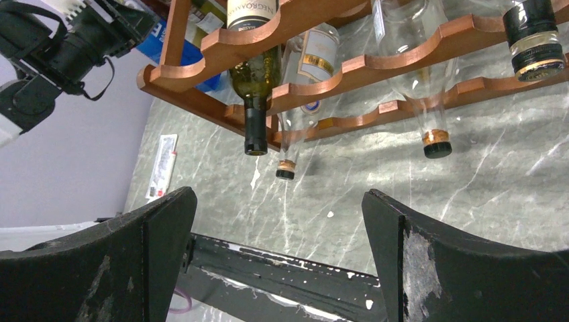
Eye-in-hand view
[request] If this image were displayed normally, would the part of the rack at pixel (473,33) show up on the right or left half?
[reply] right
[request] In a top-bottom mirrored copy of this photo, which side shows the rack at pixel (473,33), left or right?
[reply] right
